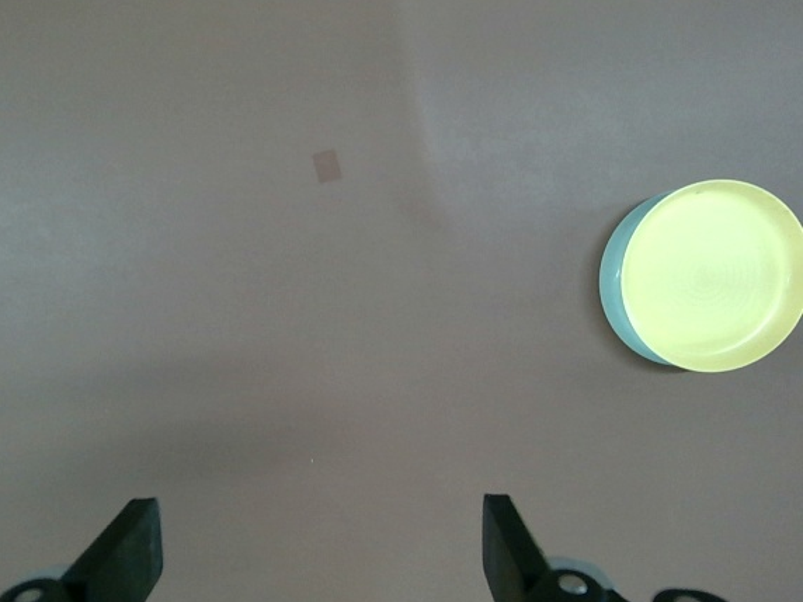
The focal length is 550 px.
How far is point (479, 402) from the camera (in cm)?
56.6
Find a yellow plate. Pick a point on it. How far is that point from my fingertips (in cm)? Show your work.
Where the fingertips would meet: pixel (324, 506), depth ≈ 16.4 cm
Yellow plate: pixel (713, 256), depth ≈ 54.0 cm
Ahead = object depth − fingertip depth = 54.0 − 16.4 = 37.6 cm
Right of the fingertips ≈ 36.6 cm
Down from the fingertips ≈ -10.7 cm
Straight-line distance = √(ahead² + right² + down²) = √(37.6² + 36.6² + (-10.7)²) = 53.6 cm
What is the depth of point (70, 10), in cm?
52.9
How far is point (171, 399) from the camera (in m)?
0.567
